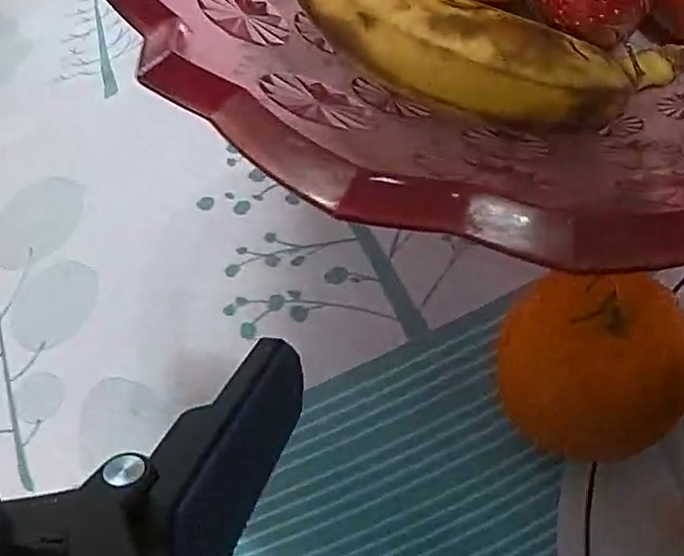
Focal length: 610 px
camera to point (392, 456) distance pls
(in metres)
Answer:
0.147 m.
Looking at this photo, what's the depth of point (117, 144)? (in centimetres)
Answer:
20.5 cm.
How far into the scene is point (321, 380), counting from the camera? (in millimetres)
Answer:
158 mm.
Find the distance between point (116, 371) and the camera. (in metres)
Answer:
0.170 m.
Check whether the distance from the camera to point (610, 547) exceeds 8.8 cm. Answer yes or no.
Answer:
Yes.
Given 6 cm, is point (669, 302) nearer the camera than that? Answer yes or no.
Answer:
No.
